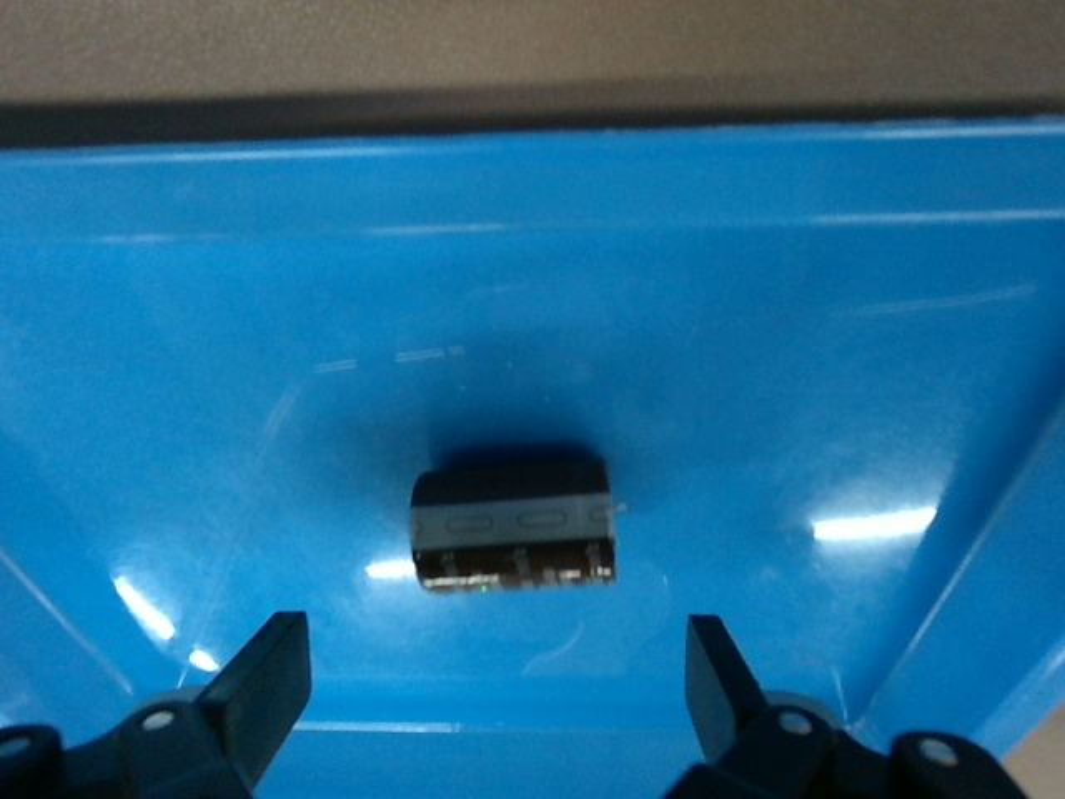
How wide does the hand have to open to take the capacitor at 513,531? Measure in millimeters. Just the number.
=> 27
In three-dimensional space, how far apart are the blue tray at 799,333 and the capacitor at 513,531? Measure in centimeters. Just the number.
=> 7.5
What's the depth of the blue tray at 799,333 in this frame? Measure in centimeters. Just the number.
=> 13.8
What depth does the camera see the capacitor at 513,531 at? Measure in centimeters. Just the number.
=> 14.2
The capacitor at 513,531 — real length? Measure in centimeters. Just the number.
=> 4.4
